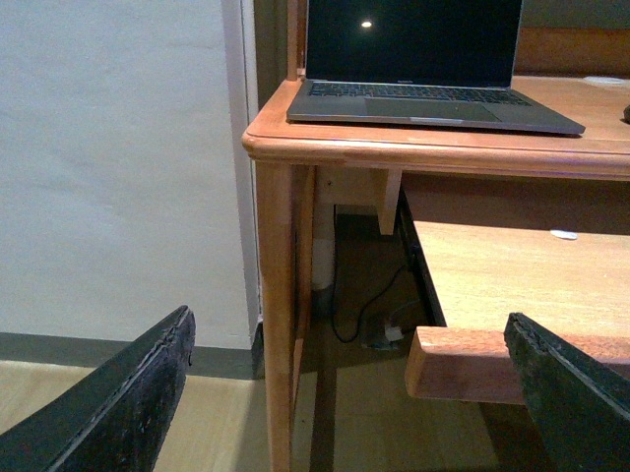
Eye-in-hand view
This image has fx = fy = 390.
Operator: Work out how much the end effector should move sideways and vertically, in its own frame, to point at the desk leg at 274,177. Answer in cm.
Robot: left: 4.9, then down: 7.2
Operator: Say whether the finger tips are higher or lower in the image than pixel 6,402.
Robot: higher
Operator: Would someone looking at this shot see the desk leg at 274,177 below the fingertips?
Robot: no
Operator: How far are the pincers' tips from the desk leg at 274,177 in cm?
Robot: 30.8
